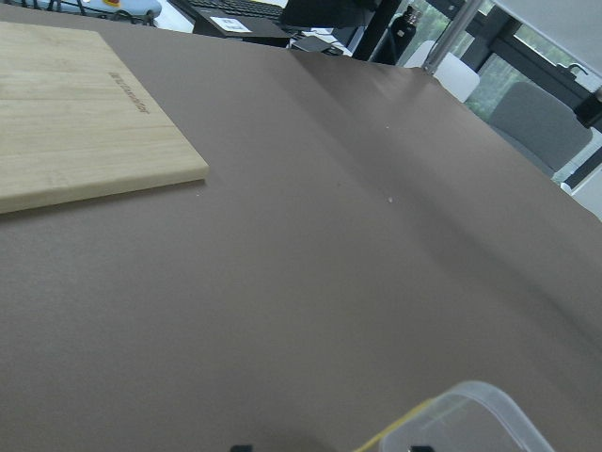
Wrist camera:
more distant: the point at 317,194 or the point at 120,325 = the point at 317,194
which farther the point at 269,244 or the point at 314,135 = the point at 314,135
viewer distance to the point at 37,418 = 0.246m
